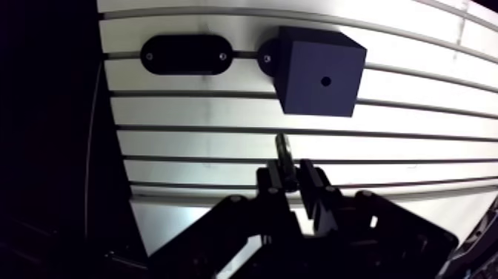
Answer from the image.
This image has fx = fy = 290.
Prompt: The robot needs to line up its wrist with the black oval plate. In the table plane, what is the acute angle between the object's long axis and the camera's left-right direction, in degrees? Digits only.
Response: 4

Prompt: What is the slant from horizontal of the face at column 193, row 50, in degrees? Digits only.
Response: 20

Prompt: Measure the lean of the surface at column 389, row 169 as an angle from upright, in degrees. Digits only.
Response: 90

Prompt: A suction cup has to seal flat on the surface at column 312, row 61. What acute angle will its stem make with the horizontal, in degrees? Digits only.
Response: 89

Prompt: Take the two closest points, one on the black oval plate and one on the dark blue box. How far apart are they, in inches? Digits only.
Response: 2

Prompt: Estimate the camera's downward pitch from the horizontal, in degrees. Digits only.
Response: 56

